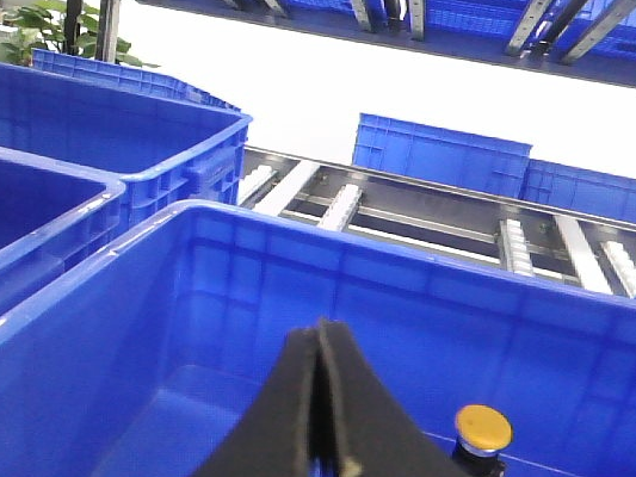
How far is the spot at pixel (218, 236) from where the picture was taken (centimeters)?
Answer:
48.9 centimeters
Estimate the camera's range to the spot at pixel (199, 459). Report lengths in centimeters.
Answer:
45.1 centimeters
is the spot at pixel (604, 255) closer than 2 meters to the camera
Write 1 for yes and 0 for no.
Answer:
1
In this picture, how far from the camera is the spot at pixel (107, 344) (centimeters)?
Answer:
40.4 centimeters
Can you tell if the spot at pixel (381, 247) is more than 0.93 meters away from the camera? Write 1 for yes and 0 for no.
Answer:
0
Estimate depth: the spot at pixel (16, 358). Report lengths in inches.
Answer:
12.2 inches
